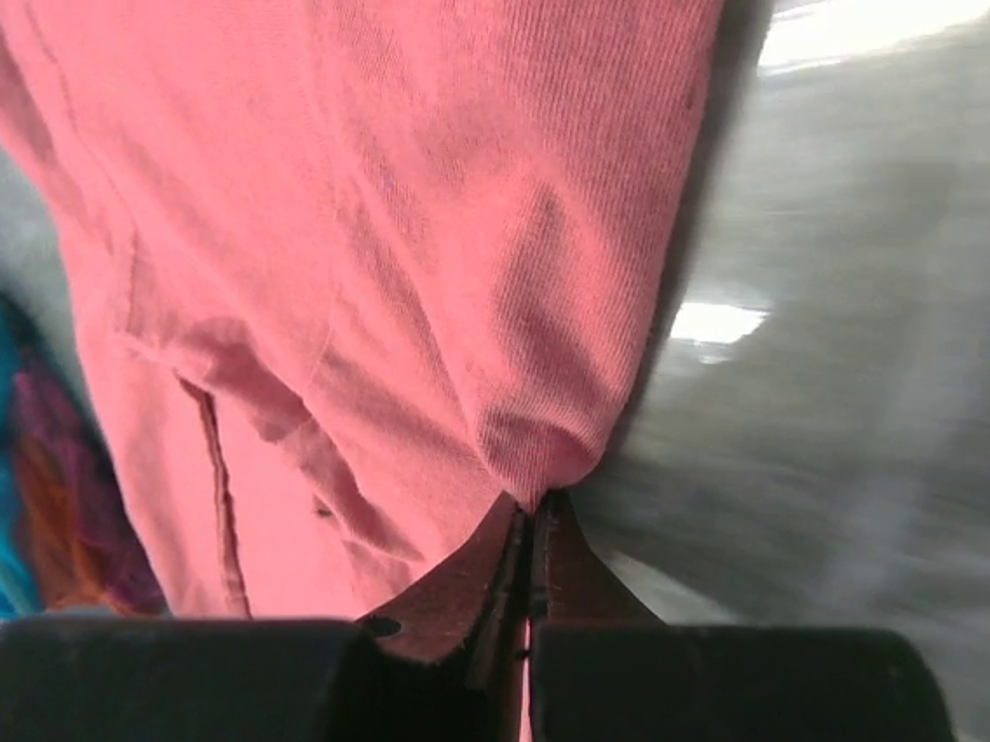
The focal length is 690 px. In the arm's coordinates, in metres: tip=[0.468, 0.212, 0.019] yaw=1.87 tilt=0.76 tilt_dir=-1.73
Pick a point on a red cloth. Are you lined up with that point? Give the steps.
Red cloth: pixel (363, 230)
Where the gripper would land if lowered straight down: (536, 499)
Gap right in the image ≈ -0.043 m
Gap up in the image ≈ 0.052 m
Image right, in the arm's axes = (cos(yaw), sin(yaw)) = (cos(1.87), sin(1.87)) = (-0.295, 0.956)
Image up, in the arm's axes = (-sin(yaw), cos(yaw)) = (-0.956, -0.295)
Move = gap right × image right + gap up × image up = -0.043 × (-0.295, 0.956) + 0.052 × (-0.956, -0.295) = (-0.037, -0.056) m
Target = tip + move = (0.468, 0.212) + (-0.037, -0.056) = (0.431, 0.156) m
Length of the move = √((-0.037)² + (-0.056)²) = 0.067 m
Lined up (within 0.02 m)? 0.067 ≥ 0.02, so no
